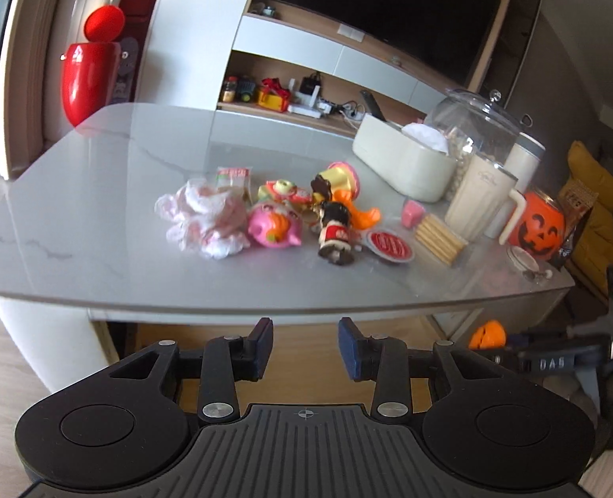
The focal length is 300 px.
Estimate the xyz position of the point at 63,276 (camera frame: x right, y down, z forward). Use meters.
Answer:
(-0.150, 0.015, 0.141)

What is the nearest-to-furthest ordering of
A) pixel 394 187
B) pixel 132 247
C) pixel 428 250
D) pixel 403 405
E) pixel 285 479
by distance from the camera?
pixel 285 479 < pixel 403 405 < pixel 132 247 < pixel 428 250 < pixel 394 187

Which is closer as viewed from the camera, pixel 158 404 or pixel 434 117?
pixel 158 404

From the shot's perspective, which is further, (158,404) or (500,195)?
(500,195)

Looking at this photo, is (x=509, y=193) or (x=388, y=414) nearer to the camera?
(x=388, y=414)

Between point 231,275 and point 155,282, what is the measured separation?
5.1cm

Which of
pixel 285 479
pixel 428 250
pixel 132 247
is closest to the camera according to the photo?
pixel 285 479

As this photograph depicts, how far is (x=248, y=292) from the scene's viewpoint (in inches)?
7.39

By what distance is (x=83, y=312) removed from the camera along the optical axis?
13.8 cm

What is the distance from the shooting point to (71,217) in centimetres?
18.1

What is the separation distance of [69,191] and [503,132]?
658 mm

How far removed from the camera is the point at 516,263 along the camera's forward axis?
41.9cm

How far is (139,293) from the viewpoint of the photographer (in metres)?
0.156

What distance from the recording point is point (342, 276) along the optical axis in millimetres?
234

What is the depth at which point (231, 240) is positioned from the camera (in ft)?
0.658

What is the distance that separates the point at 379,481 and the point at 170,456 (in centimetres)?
4.0

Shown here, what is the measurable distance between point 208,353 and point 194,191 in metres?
0.124

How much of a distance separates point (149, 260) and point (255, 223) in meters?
0.078

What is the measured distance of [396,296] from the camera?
0.235 metres

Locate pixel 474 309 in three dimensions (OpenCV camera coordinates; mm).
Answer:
(183, 63, 285)

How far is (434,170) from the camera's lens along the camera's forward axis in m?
0.430

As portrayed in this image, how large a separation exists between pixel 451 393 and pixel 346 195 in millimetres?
249

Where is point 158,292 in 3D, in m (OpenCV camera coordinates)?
(-0.088, 0.025, 0.163)
